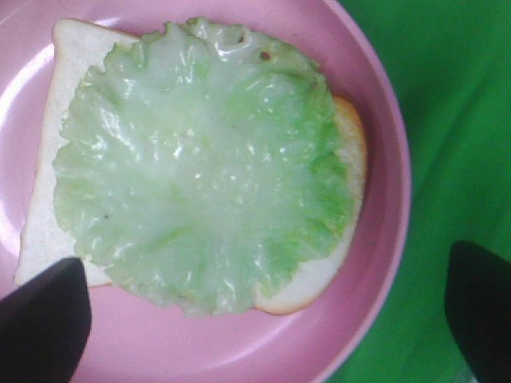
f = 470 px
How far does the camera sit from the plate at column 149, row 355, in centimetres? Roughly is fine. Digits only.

21

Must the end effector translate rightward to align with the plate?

No

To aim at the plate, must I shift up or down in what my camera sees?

down

